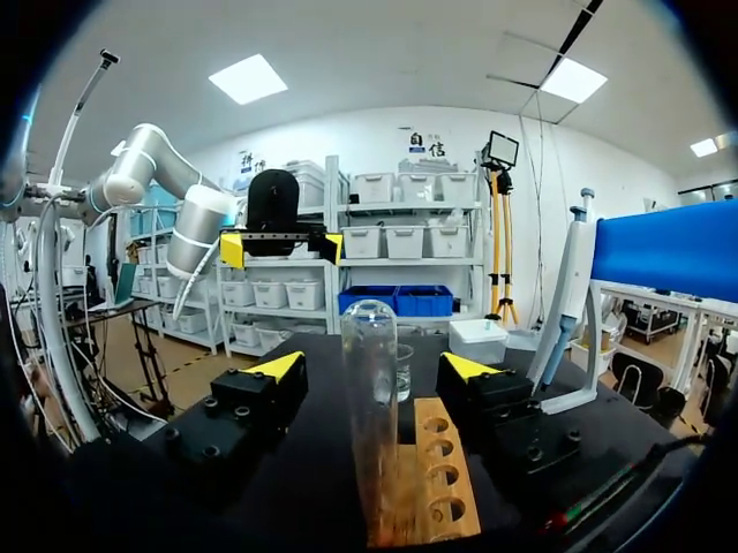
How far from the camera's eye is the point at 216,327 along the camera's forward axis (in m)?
2.169

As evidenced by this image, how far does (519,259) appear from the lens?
7.028 feet

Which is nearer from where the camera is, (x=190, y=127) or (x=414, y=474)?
(x=414, y=474)

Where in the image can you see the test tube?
(371,403)

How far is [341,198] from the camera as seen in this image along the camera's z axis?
2.066 meters

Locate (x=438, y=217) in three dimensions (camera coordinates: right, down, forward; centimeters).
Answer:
(58.4, -46.8, 209.8)

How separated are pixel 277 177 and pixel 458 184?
168.7 centimetres

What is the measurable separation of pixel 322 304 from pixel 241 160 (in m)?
2.095

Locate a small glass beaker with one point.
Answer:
(404, 373)

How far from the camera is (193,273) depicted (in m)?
0.339

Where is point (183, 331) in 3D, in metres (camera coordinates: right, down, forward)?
(-2.292, 0.749, 2.205)

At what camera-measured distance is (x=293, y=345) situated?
0.604 metres

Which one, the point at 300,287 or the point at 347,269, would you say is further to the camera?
the point at 347,269

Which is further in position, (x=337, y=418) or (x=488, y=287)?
(x=488, y=287)

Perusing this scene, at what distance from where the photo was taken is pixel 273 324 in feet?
7.078

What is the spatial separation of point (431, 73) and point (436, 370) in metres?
2.338

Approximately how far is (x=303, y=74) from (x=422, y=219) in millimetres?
1779

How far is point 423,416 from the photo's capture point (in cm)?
18.5

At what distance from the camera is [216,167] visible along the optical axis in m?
2.545
